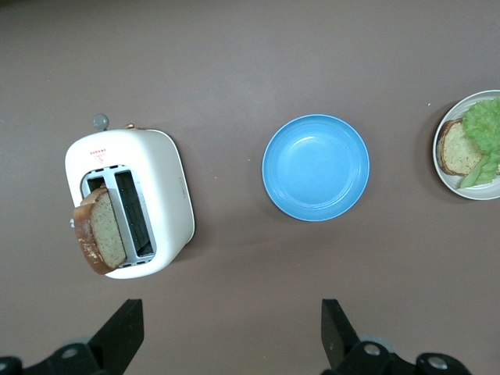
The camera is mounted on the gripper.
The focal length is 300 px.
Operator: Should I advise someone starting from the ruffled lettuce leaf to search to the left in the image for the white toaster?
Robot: yes
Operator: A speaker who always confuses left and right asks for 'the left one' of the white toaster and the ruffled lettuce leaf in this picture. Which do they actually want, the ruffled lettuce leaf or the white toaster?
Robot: the ruffled lettuce leaf
